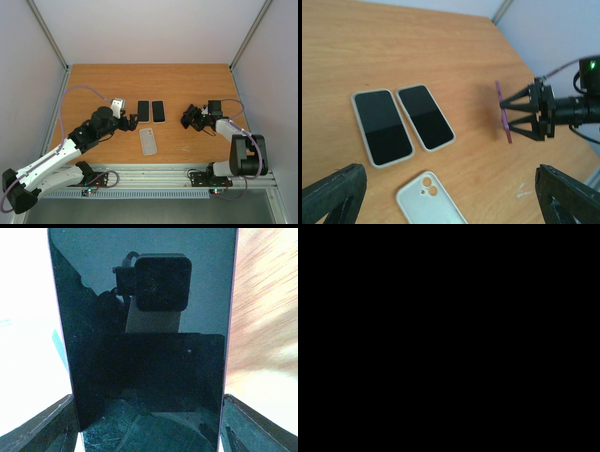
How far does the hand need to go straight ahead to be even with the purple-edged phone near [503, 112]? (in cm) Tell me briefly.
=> 27.8 cm along the approach axis.
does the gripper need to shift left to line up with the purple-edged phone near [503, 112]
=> no
